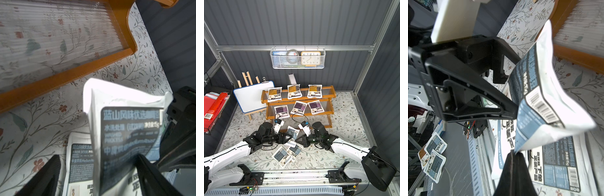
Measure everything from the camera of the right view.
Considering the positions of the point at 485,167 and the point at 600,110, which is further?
the point at 485,167

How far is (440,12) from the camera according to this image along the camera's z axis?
114 millimetres

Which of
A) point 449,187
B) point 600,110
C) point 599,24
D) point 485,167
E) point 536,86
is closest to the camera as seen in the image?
point 536,86

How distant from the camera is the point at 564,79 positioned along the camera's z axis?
215mm

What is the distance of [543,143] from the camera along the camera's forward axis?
0.075 m

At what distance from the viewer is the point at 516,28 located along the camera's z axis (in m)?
0.436

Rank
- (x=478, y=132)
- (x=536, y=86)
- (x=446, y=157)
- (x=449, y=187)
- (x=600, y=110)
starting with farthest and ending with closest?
(x=446, y=157), (x=449, y=187), (x=478, y=132), (x=600, y=110), (x=536, y=86)

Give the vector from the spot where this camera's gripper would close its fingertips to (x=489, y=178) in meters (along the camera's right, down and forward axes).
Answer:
(-0.049, 0.141, 0.190)

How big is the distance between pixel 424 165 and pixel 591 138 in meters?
0.713

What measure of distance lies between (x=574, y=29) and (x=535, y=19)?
0.171 metres

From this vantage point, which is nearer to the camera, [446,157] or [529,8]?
[529,8]

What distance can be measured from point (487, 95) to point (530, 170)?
0.588 feet

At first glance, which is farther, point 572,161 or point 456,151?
point 456,151

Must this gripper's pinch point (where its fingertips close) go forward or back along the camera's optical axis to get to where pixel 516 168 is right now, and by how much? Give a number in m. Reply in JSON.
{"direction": "back", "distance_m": 0.021}

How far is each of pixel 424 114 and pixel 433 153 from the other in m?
0.720

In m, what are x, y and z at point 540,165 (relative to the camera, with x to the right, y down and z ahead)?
(0.064, 0.115, 0.198)

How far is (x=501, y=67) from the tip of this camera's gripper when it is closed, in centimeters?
12.1

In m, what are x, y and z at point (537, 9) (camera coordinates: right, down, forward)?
(0.111, -0.287, 0.366)

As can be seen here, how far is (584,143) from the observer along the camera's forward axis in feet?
0.518

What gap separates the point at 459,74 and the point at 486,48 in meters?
0.069

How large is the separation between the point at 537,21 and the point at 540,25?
28 mm

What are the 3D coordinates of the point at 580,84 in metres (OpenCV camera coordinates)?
(0.137, -0.023, 0.187)

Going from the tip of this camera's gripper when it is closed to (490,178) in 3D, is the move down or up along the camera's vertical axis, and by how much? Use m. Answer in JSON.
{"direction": "down", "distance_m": 0.137}

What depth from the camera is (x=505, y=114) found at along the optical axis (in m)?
0.109

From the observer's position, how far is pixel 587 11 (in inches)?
8.69

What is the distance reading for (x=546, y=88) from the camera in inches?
2.91

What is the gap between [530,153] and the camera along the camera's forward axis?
21.7 cm
